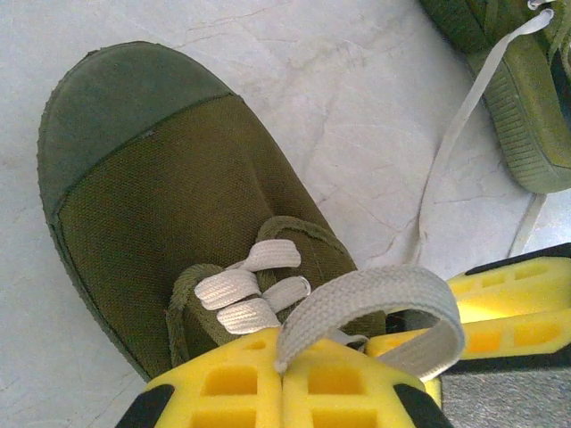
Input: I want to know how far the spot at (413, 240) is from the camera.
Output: About 9.1 inches from the camera.
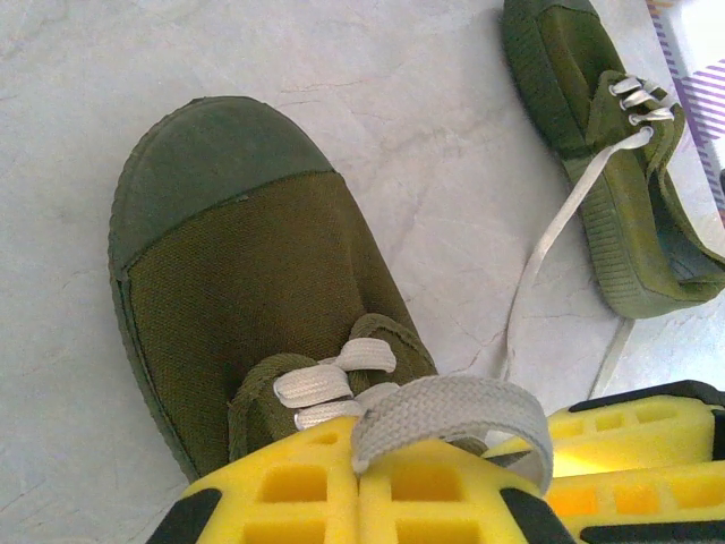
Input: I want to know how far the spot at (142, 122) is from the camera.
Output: About 6.8 inches from the camera.
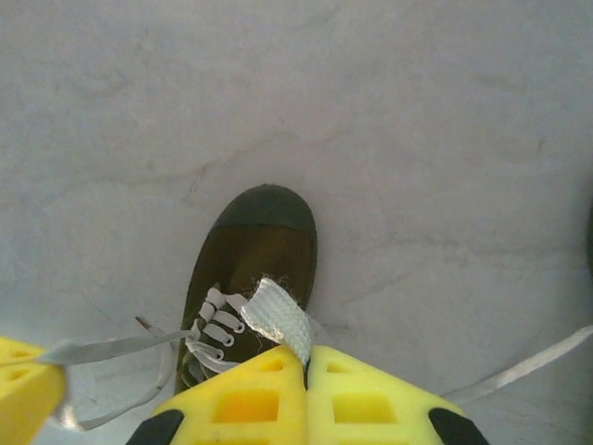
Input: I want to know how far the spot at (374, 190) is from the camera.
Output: About 13.5 inches from the camera.
